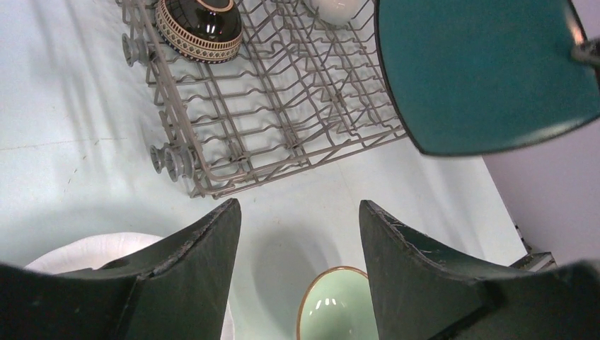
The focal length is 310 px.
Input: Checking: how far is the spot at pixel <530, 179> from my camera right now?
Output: about 0.693 m
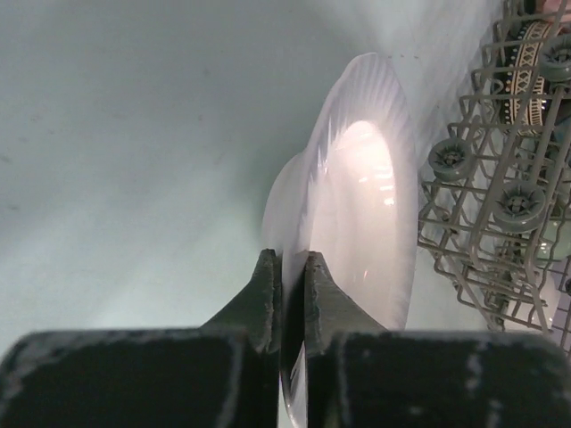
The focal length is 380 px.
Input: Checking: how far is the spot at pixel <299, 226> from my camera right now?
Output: about 0.122 m
